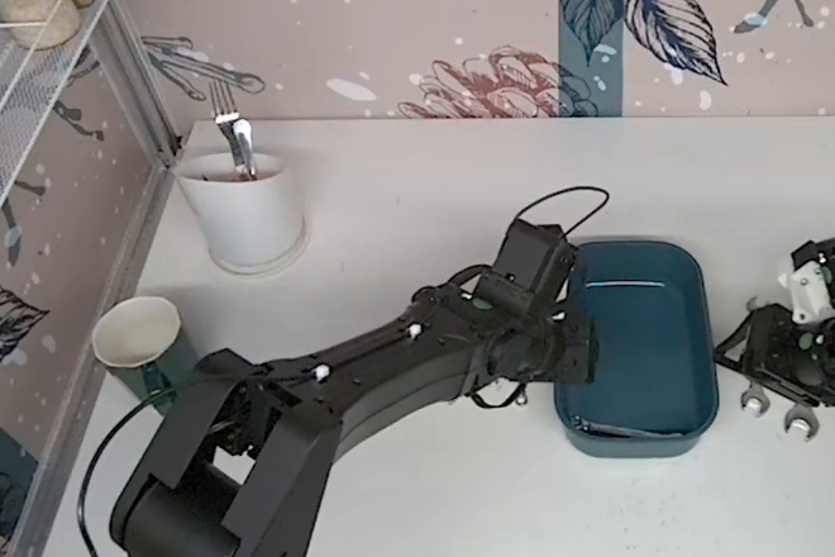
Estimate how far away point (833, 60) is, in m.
1.229
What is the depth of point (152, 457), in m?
0.507
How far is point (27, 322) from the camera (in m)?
0.988
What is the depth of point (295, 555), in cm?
51.9
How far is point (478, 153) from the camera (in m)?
1.259
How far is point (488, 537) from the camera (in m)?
0.894
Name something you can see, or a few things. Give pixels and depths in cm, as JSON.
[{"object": "cream round jar", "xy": [34, 12], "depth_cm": 84.8}, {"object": "white utensil holder", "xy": [257, 224], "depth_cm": 103.3}, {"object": "metal fork", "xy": [224, 110], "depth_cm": 107.8}, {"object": "green ceramic mug", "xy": [139, 337], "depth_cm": 95.8}]
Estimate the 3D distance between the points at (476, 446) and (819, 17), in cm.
68.8
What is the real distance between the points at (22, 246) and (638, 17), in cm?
75.6
